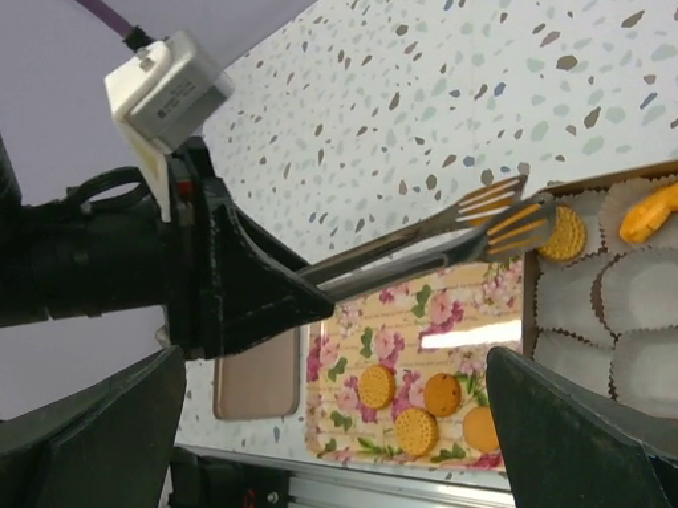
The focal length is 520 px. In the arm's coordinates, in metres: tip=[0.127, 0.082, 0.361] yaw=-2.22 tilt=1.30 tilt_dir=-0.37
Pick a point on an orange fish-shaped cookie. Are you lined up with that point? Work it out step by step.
Orange fish-shaped cookie: at (649, 215)
Going straight down, the gripper lands at: (669, 421)
Offset right in the image ~ 0.020 m, ignoring height (the point only appears left of the landing spot because of the viewpoint)
Offset up in the image ~ 0.152 m
Image right, in the arm's axes = (cos(yaw), sin(yaw)) = (cos(-2.22), sin(-2.22)) = (-0.605, -0.797)
Image up, in the arm's axes = (-sin(yaw), cos(yaw)) = (0.797, -0.605)
Move = offset right * image right + offset up * image up = 0.020 * (-0.605, -0.797) + 0.152 * (0.797, -0.605) = (0.109, -0.108) m
New position = tip + move = (0.127, 0.082) + (0.109, -0.108) = (0.236, -0.026) m
Length of the move = sqrt(0.109**2 + (-0.108)**2) = 0.153 m
Lined up (within 0.02 m)? 0.153 >= 0.02, so no
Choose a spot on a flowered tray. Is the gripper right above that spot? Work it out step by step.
Flowered tray: at (418, 328)
Going straight down, the gripper lands at: (669, 421)
Offset right in the image ~ -0.219 m
Offset up in the image ~ 0.110 m
Image right, in the arm's axes = (cos(yaw), sin(yaw)) = (cos(-2.22), sin(-2.22)) = (-0.605, -0.797)
Image up, in the arm's axes = (-sin(yaw), cos(yaw)) = (0.797, -0.605)
Move = offset right * image right + offset up * image up = -0.219 * (-0.605, -0.797) + 0.110 * (0.797, -0.605) = (0.220, 0.108) m
New position = tip + move = (0.127, 0.082) + (0.220, 0.108) = (0.347, 0.190) m
Length of the move = sqrt(0.220**2 + 0.108**2) = 0.245 m
Lined up (within 0.02 m)? 0.245 >= 0.02, so no
